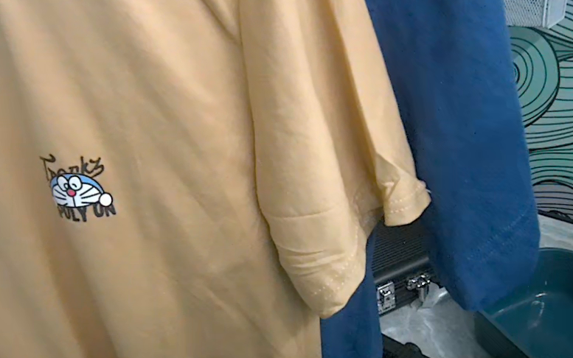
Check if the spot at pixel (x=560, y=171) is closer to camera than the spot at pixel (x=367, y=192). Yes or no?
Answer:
no
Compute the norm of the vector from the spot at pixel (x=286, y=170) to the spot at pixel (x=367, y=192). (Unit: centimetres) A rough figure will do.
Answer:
6
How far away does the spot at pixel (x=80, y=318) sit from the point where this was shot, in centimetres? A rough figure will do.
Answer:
33
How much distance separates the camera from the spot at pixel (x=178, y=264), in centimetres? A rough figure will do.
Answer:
30
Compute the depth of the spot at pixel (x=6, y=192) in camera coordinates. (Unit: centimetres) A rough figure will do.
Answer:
27
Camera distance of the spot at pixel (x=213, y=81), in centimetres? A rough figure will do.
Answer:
26
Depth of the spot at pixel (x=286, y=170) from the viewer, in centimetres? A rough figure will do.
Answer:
27
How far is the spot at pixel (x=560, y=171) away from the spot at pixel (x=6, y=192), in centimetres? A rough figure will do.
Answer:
84
